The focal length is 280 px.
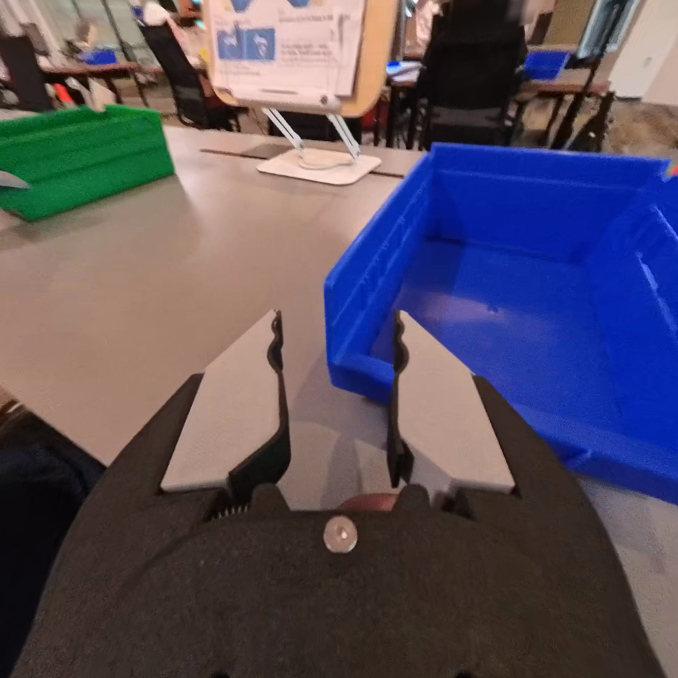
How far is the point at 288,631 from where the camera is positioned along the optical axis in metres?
0.040

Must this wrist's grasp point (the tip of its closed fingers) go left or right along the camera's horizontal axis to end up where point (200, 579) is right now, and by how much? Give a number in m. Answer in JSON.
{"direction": "left", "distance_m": 0.021}

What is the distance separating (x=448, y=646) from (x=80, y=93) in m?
5.504

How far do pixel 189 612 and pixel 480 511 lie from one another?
5.3 centimetres

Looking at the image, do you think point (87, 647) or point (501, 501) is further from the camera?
point (501, 501)

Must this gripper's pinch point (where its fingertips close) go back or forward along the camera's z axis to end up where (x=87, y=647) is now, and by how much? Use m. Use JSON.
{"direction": "back", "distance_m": 0.114}

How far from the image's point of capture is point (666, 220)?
0.219 metres

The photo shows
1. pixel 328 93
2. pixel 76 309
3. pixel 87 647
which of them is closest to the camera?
pixel 87 647

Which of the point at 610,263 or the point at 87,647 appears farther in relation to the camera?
the point at 610,263

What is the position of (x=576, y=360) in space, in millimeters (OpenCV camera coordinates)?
(193, 17, 232)

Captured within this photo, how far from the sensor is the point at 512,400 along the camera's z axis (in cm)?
21.0

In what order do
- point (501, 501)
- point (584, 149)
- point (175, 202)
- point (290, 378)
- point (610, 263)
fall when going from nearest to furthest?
point (501, 501), point (290, 378), point (610, 263), point (175, 202), point (584, 149)

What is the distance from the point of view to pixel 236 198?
495mm

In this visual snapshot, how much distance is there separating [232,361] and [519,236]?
0.362 meters

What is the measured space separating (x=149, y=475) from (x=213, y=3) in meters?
0.695

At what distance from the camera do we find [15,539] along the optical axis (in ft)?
0.785

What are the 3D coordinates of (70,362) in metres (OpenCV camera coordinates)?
(-0.238, 0.021, 0.252)

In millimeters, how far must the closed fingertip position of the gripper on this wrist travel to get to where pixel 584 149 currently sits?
2308

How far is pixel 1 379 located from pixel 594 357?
496mm

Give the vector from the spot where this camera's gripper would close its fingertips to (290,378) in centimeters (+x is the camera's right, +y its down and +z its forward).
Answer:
(-3.9, 4.6, 8.0)

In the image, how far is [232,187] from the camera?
53.1 cm

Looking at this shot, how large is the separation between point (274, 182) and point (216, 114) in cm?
278.0

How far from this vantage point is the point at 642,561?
0.481 ft

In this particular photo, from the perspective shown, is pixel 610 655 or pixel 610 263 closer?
pixel 610 655

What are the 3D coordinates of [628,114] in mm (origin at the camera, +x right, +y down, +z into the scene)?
(4030, -3121, 3962)

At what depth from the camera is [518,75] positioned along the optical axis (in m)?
1.418

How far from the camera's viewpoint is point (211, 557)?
0.047 m
